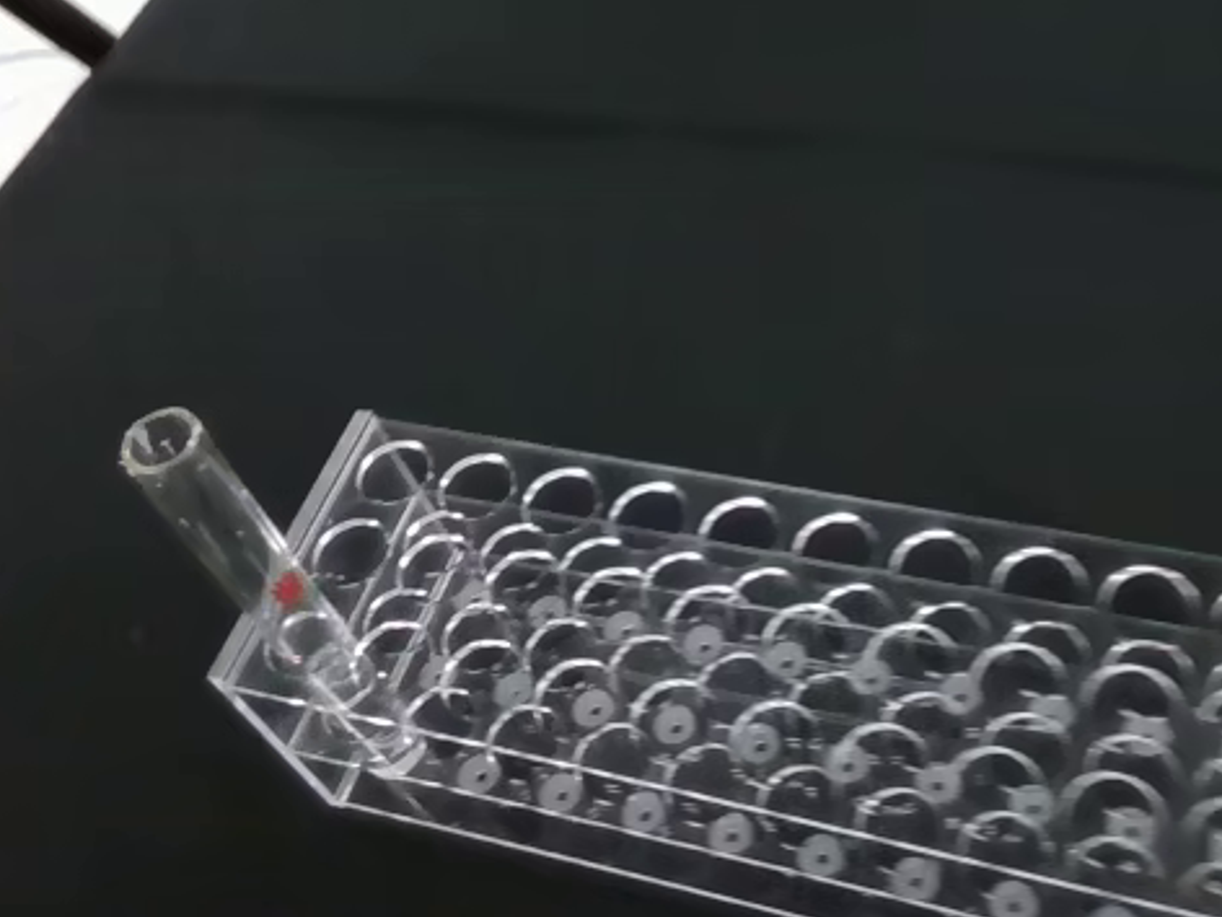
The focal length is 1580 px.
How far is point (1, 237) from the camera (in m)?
0.607
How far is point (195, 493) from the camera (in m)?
0.324
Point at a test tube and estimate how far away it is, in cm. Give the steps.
Pixel: (174, 462)
Opposite edges: (250, 612), (306, 571)
Span in pixels = √((306 - 250)² + (612 - 571)²) = 69 px
Physical span ≈ 1.5 cm
Distance = focal length × physical span / span in pixels = 1580 × 1.5 / 69 = 34.3 cm
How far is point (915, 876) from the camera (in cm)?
38.9
